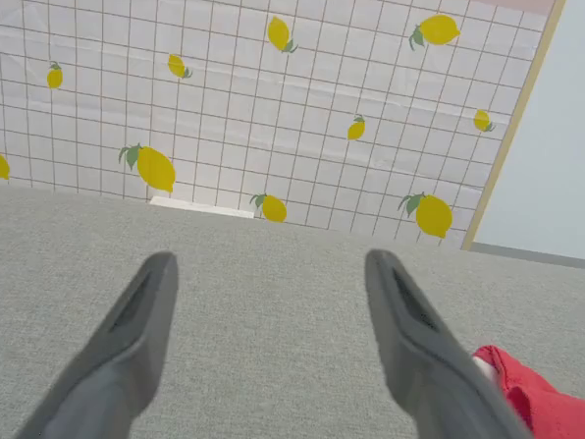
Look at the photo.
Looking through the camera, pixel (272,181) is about 100.5 centimetres away.
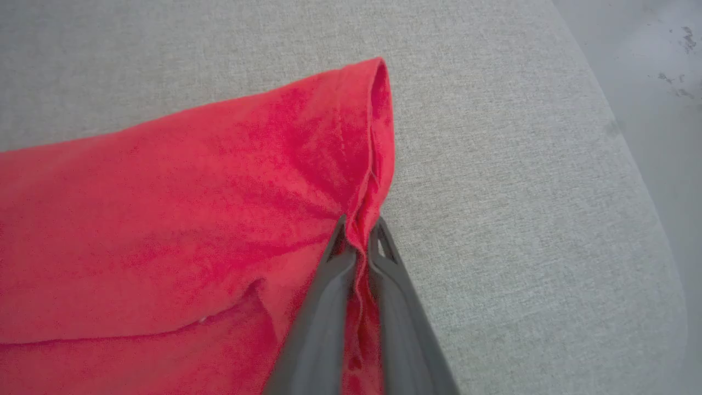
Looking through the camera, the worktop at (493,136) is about 17.7 centimetres away.
